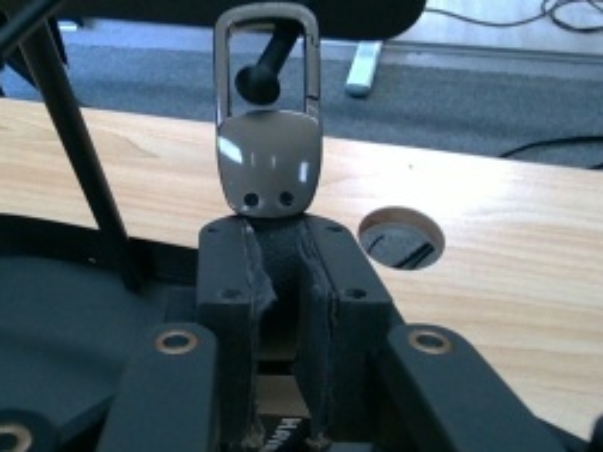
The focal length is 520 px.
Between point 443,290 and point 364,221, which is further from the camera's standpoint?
point 364,221

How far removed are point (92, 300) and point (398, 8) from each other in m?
0.227

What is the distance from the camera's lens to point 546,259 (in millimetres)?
312

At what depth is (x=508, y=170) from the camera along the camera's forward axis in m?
0.363

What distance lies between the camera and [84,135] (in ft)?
0.653

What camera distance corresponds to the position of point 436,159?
0.369 metres

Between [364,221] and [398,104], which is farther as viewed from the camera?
[398,104]

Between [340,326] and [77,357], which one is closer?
[340,326]

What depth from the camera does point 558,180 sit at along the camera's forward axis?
35.6cm

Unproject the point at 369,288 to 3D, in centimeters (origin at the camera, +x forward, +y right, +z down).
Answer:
(8.3, 1.0, 1.0)

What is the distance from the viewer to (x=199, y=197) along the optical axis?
33.9cm

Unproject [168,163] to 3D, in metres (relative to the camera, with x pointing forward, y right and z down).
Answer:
(0.360, -0.094, -0.044)

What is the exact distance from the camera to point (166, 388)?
0.060 meters

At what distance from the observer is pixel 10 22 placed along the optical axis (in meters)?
0.116

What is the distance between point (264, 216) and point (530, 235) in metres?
0.254

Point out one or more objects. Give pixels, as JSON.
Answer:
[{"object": "silver metal clip", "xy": [269, 147]}, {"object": "black peg", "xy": [259, 82]}]

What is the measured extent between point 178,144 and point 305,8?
0.952ft

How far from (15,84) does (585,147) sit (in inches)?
64.00
